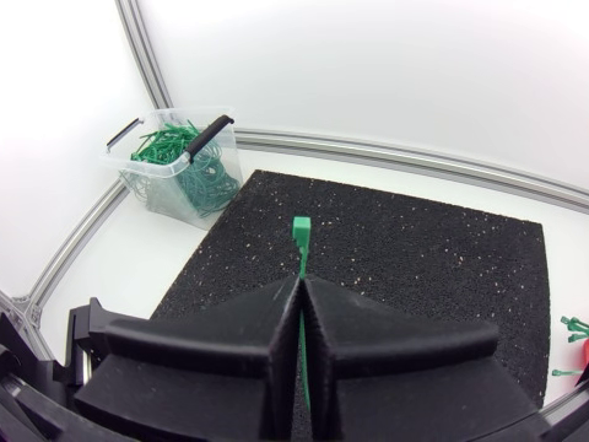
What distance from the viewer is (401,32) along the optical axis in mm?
372

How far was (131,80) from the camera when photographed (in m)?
0.606

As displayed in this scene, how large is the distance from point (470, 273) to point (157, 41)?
88.0 centimetres

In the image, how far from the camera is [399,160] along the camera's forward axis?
0.527 m

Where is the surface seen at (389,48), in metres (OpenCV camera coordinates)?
(0.167, -0.305, 0.405)

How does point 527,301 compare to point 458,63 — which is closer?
point 527,301

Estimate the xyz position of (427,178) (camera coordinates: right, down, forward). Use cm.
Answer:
(26.8, -8.4, 51.3)

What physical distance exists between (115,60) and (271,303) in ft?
2.601

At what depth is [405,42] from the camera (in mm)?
383

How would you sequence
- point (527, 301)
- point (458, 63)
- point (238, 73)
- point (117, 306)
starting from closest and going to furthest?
1. point (527, 301)
2. point (458, 63)
3. point (117, 306)
4. point (238, 73)

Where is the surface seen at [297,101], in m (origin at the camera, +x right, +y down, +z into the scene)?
(0.005, -0.264, 0.577)

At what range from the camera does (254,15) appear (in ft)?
1.471

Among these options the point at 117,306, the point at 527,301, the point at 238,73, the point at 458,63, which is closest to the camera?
the point at 527,301

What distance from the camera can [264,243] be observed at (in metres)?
0.461

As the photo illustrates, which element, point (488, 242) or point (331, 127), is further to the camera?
point (331, 127)

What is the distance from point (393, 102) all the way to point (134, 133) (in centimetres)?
57.2

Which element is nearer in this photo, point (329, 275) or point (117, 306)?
point (329, 275)

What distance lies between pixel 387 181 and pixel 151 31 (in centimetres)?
72.1

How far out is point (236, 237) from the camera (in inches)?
18.90

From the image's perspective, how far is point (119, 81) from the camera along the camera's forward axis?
0.572 meters

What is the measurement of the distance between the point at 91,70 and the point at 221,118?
0.439m

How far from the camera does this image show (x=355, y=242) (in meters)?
0.431

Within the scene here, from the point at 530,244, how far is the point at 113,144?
2.777 ft
